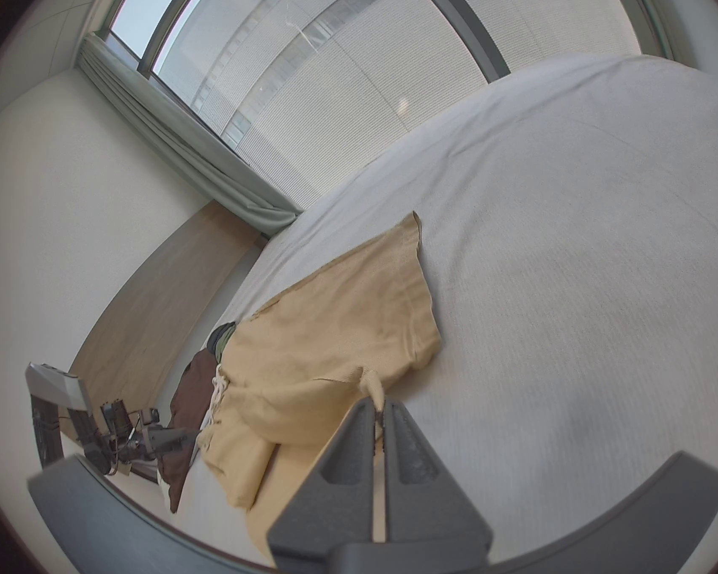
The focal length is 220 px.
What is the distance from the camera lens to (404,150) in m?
0.635

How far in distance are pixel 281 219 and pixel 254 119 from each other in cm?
62.8

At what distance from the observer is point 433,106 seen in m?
0.846

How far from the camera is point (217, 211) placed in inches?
47.23

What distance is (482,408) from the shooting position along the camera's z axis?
105 mm

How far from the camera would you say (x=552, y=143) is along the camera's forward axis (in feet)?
0.594

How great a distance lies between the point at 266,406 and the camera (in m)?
0.163

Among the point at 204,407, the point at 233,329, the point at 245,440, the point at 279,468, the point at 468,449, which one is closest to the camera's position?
the point at 468,449

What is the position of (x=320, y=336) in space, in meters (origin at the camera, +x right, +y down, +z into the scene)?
(-0.044, 0.056, 0.243)

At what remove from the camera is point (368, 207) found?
1.524 ft

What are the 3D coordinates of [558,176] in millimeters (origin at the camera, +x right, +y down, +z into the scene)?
(198, -112, 152)

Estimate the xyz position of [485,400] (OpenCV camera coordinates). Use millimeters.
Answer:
(73, 67, 107)

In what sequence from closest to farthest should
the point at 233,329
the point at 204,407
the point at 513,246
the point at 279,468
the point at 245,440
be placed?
the point at 513,246 < the point at 279,468 < the point at 245,440 < the point at 204,407 < the point at 233,329

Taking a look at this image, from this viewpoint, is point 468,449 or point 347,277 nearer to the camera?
point 468,449

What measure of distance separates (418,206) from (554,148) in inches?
8.00

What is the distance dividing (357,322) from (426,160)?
0.407 metres

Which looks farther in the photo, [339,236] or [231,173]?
[231,173]

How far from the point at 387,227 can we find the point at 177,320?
3.491 ft

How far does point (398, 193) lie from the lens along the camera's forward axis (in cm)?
40.1

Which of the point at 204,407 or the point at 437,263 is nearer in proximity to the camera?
the point at 437,263

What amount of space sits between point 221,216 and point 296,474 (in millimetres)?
1452

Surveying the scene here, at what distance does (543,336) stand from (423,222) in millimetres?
206

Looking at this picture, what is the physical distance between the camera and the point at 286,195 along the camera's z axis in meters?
1.233
